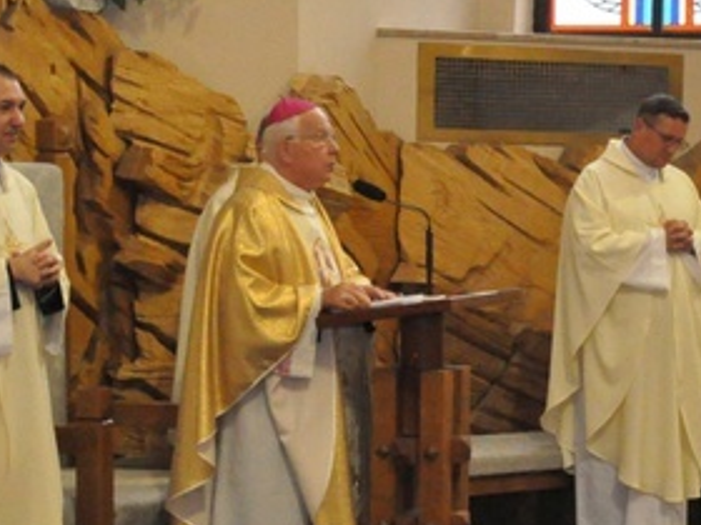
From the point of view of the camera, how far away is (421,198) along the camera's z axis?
357 inches

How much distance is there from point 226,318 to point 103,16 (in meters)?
2.26

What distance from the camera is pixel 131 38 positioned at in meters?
7.84

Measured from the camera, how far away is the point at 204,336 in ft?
19.1

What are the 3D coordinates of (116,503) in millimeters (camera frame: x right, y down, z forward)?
(-717, 744, 6146)

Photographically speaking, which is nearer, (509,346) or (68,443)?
(68,443)

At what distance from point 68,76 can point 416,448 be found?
2.47 meters

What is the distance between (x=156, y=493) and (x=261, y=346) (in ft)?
2.88

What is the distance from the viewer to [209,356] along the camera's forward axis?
5.80 meters

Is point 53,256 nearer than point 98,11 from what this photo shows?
Yes

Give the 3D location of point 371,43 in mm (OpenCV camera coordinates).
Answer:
(102, -1019, 9247)

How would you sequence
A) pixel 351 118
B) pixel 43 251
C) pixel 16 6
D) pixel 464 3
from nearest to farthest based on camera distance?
pixel 43 251
pixel 16 6
pixel 351 118
pixel 464 3

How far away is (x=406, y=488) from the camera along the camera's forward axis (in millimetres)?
5624

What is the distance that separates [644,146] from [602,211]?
0.32 m

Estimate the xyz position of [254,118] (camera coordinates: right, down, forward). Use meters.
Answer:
(-0.40, -0.60, 8.40)

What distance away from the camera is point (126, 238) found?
7.55 m

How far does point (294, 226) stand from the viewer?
5.97m

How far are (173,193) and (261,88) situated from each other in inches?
39.0

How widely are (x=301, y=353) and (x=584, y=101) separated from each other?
4287 millimetres

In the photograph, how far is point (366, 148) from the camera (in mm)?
8945

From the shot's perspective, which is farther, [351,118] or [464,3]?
[464,3]

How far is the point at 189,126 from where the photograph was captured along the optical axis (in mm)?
7796

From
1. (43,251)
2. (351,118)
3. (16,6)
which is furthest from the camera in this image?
(351,118)
